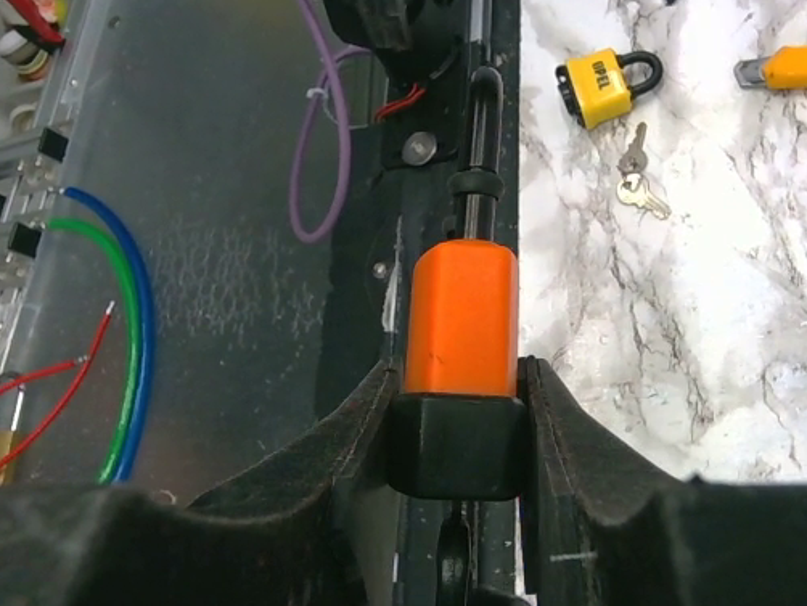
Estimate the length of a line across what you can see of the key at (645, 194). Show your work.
Physical span ≈ 3.4 cm
Endpoints: (618, 183), (664, 202)
Apparent span = √((664 − 618)² + (202 − 183)²) = 50 px
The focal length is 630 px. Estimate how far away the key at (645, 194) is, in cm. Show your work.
Depth = focal length × physical span / apparent span = 630 × 3.4 / 50 = 42.8 cm
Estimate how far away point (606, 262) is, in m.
0.41
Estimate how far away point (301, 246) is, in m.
0.51
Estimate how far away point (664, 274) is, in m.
0.39
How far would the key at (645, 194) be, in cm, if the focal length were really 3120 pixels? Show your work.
Depth = focal length × physical span / apparent span = 3120 × 3.4 / 50 = 212.2 cm
